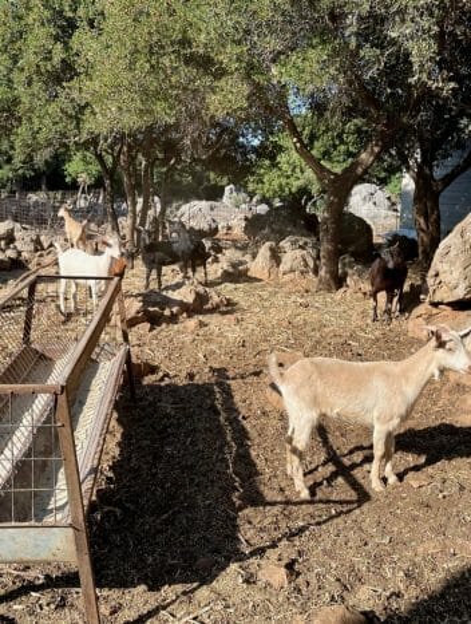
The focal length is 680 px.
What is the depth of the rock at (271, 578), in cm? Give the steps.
Endpoints: (258, 576), (289, 576)
Actual size ~ 20.6 cm
Apparent size = 289 - 258 = 31 px
Depth = focal length * actual size / apparent size = 680 * 20.6 / 31 = 451.9 cm
